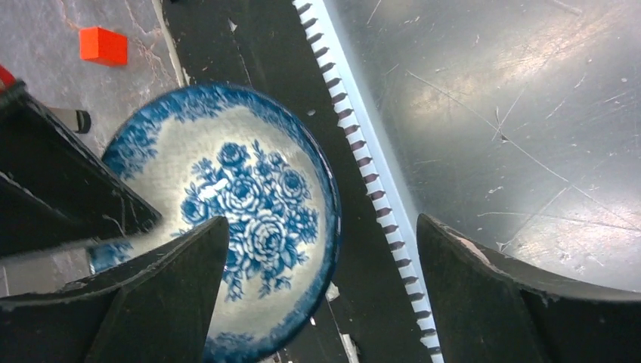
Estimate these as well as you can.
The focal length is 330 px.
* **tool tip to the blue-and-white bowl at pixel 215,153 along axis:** 4 centimeters.
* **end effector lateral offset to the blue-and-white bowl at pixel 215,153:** Left: 6 centimeters.
